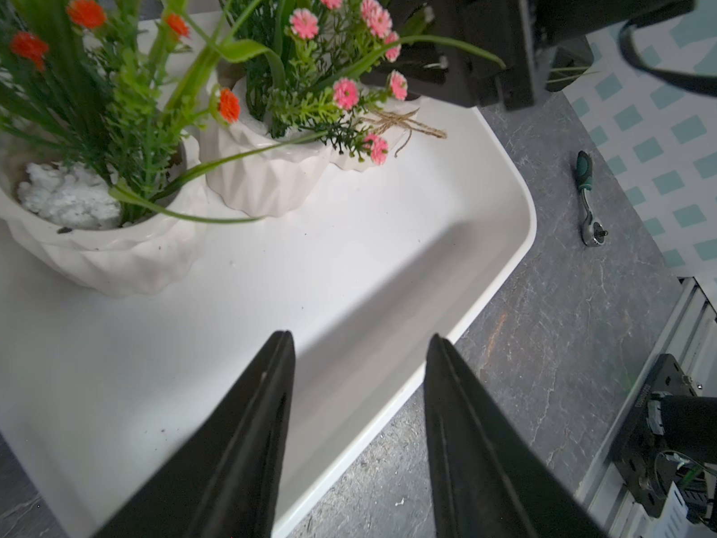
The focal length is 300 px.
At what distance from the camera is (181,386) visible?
18.0 centimetres

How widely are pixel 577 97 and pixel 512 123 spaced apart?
21.5 centimetres

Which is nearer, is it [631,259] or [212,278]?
[212,278]

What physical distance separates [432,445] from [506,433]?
0.030 m

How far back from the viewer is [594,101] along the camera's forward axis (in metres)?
0.550

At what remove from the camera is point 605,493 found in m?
0.334

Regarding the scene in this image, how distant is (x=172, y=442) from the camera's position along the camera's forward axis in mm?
167

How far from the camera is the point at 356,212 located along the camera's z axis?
0.274m

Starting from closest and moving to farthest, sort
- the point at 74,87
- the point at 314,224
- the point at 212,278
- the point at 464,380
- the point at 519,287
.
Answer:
the point at 464,380 → the point at 74,87 → the point at 212,278 → the point at 314,224 → the point at 519,287

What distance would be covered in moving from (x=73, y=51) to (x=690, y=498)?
64.3 centimetres

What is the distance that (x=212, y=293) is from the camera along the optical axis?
8.15 inches

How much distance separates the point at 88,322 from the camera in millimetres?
168

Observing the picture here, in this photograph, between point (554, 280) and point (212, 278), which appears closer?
point (212, 278)

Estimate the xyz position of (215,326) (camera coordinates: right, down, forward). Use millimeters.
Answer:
(-100, 37, 202)

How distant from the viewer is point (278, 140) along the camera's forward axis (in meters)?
0.167

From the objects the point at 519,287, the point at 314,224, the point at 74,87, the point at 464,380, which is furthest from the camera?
the point at 519,287

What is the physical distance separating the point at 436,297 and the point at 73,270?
0.769ft

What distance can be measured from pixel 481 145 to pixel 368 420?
24.1 centimetres

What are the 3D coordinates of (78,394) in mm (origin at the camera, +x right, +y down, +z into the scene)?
(-155, 65, 155)

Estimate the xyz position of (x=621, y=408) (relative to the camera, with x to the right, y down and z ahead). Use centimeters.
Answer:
(30.5, 15.3, 38.4)

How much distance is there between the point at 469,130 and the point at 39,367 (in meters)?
0.347

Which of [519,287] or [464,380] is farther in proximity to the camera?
[519,287]

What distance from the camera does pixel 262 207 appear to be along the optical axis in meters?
0.210
